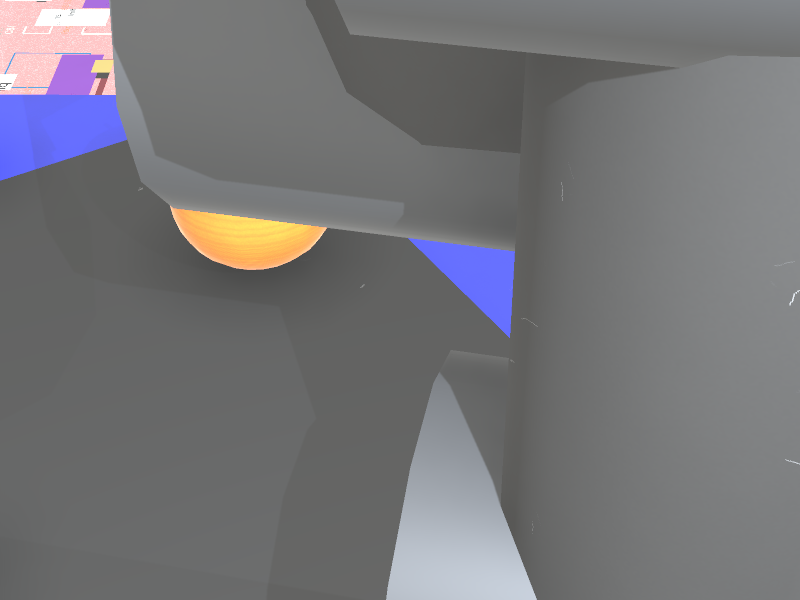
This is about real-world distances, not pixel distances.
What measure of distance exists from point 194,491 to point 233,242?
125mm

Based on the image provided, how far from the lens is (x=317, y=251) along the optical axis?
649 mm

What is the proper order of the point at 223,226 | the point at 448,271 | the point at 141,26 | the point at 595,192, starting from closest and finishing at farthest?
the point at 595,192 → the point at 141,26 → the point at 223,226 → the point at 448,271

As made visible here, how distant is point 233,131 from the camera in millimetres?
277

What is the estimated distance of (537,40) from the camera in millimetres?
151

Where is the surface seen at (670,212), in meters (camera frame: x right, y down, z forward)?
(0.035, -0.011, 0.166)

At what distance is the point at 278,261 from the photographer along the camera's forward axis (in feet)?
2.02

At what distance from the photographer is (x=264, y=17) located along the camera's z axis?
10.32 inches

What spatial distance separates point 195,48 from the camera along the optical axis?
0.27 metres

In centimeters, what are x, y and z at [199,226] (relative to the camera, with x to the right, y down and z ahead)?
(-9.3, -3.4, 59.9)

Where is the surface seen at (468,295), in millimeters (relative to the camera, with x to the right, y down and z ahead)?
(33, -2, 626)

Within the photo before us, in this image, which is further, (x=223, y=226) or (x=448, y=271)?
(x=448, y=271)

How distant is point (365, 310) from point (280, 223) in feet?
0.19

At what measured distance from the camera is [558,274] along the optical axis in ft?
0.63

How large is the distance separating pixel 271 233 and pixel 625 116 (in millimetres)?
443

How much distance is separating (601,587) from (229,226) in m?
0.39

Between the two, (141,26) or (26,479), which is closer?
(141,26)

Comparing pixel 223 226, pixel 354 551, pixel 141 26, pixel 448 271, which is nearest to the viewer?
pixel 141 26

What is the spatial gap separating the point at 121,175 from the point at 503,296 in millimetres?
223

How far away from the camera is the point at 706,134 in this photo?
0.507 ft

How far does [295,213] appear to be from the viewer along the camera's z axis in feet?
1.00

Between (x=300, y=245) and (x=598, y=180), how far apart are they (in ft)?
1.46

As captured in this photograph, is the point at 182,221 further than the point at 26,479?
Yes
